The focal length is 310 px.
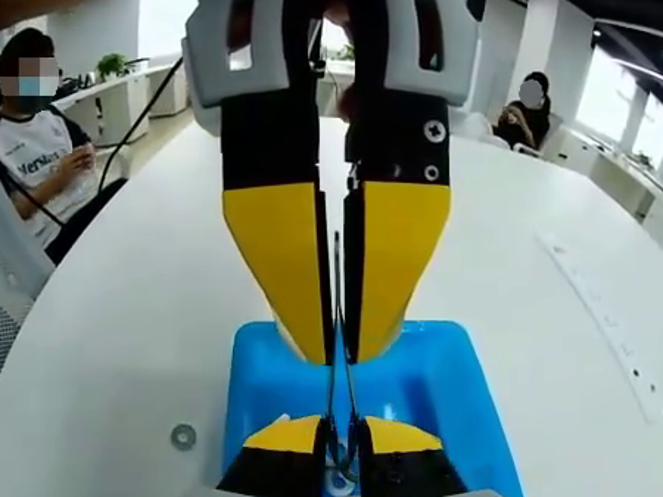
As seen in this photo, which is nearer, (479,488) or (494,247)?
(479,488)

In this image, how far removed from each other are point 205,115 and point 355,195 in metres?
0.043

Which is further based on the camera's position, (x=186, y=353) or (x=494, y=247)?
(x=494, y=247)

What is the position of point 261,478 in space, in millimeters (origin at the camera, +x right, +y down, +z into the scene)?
(-19, 57, 62)

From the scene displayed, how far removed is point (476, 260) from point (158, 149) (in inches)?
119.51

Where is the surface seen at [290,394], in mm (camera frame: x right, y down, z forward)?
(-25, 85, 168)

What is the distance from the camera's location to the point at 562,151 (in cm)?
272.9

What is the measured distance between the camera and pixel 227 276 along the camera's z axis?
0.248 meters

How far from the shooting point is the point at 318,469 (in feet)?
0.241

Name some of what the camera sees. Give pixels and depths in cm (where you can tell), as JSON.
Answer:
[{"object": "tweezers", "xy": [339, 382]}, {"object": "washers", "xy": [346, 484], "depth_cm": 12.6}]

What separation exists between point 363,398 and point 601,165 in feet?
10.175

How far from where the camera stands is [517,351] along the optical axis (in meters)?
0.209

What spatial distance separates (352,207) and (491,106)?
4754mm

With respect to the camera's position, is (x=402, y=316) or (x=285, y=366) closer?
(x=402, y=316)

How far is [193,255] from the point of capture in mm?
265

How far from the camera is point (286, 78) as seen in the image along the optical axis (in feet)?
0.215

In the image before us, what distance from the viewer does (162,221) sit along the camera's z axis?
0.998 feet

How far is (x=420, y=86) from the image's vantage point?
0.218ft
